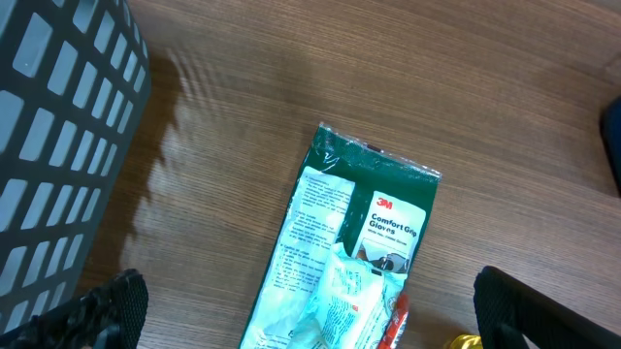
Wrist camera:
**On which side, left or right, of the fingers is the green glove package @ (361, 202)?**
That's right.

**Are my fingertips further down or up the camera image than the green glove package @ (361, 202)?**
In the camera image, the fingertips appear further down.

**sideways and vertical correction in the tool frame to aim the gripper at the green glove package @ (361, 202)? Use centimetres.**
It's 4.8 cm to the right and 8.3 cm down.

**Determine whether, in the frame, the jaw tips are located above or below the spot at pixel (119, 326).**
The jaw tips appear above the spot at pixel (119, 326) in the frame.

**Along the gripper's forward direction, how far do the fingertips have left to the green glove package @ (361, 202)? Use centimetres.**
18.8 cm.

